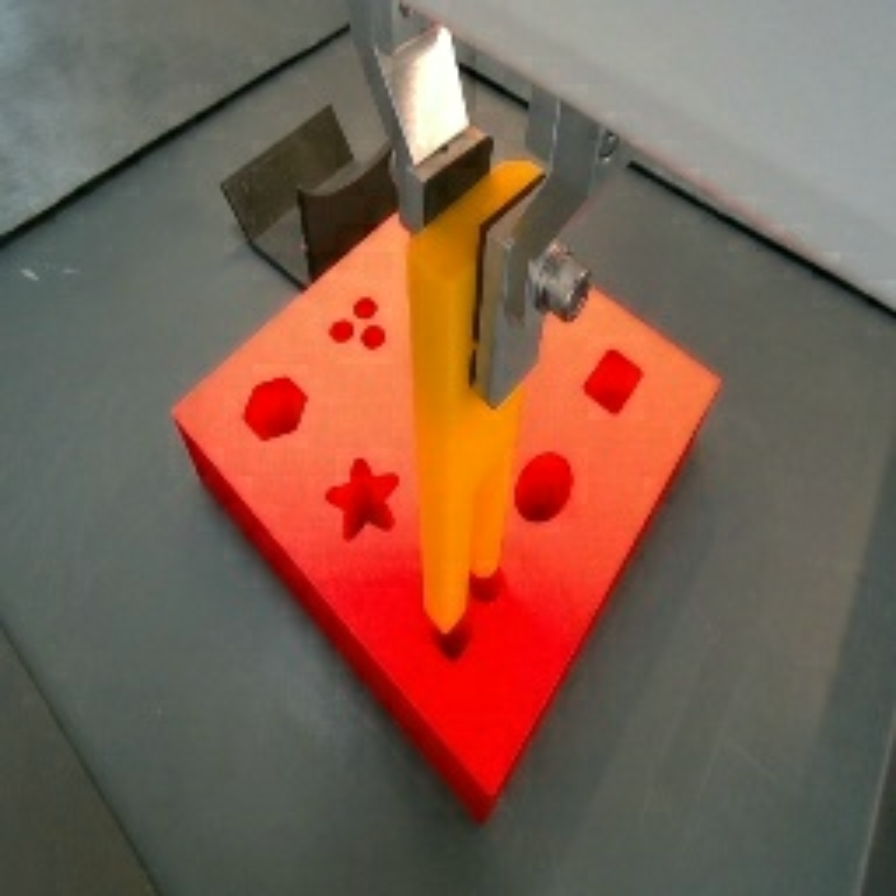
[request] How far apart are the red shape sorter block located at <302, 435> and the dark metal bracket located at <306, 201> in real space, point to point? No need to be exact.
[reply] Taking depth into account, the red shape sorter block located at <302, 435> and the dark metal bracket located at <306, 201> are 14 cm apart.
